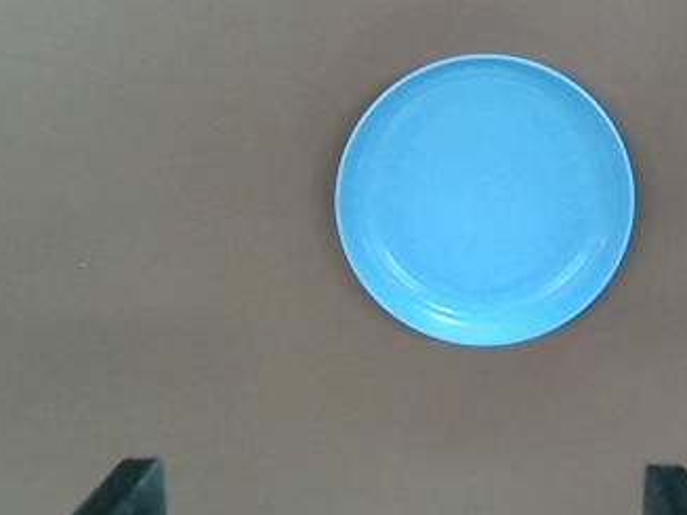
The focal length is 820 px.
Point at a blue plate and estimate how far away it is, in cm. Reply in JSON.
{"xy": [486, 175], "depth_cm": 55.2}
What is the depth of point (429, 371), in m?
0.586
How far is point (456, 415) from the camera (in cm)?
59.3
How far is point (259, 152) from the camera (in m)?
0.557
